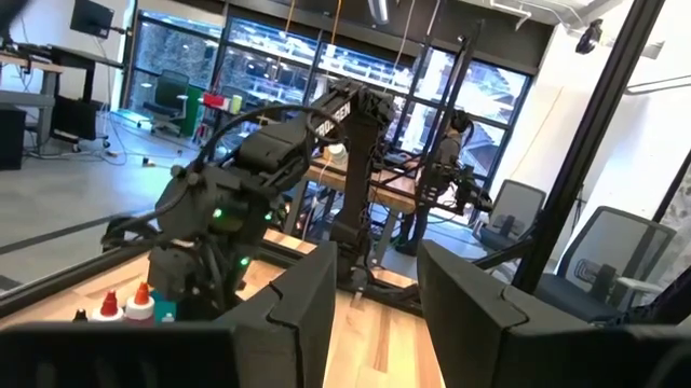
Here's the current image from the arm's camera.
Q1. Left or right: which way must the jaws travel to line up with the small bottle at (140, 302)? Answer in JSON.
A1. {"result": "left"}

Q2. How much more forward travel do the fingers need to be level with the small bottle at (140, 302) in cm? Answer in JSON.
A2. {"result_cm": 22.2}

Q3. Is it an upward or downward move in the gripper's image to point at the small bottle at (140, 302)? Answer in JSON.
A3. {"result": "down"}

